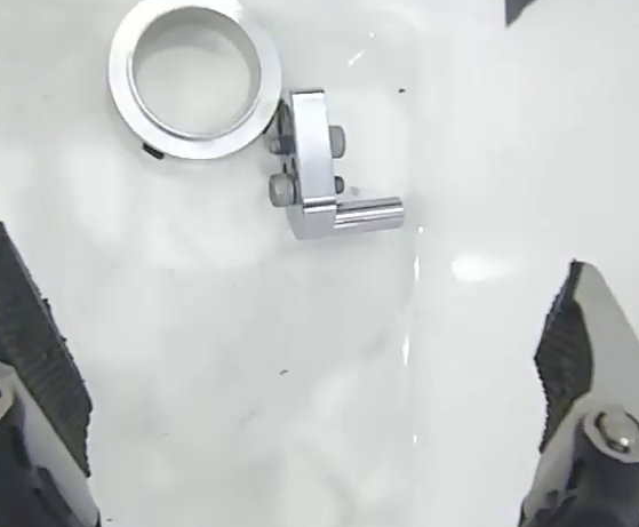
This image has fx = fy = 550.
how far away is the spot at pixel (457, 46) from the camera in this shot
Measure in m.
0.185
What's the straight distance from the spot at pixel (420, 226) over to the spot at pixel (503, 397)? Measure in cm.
7.1
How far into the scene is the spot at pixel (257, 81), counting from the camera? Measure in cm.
16.1
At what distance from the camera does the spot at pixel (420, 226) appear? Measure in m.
0.187
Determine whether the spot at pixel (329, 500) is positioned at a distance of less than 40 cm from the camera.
Yes
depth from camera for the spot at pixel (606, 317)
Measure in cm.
10.7
